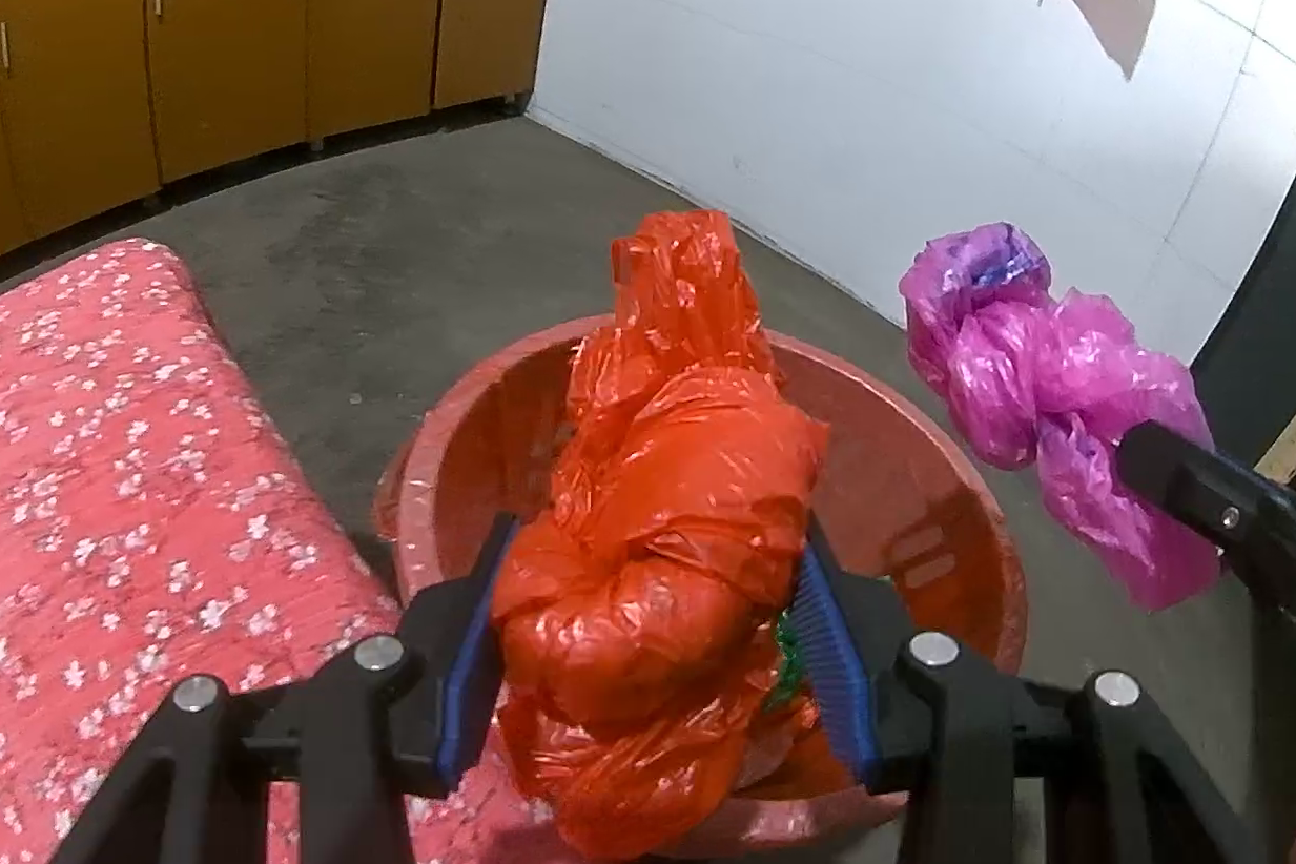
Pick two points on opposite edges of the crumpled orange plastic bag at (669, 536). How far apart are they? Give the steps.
True span: about 4.8 cm
Edges: (512, 544), (807, 530)
Apparent span = sqrt((807 - 512)^2 + (544 - 530)^2) = 295 px
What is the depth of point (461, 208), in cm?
142.2
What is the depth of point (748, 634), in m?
0.096
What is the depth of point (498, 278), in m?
1.237
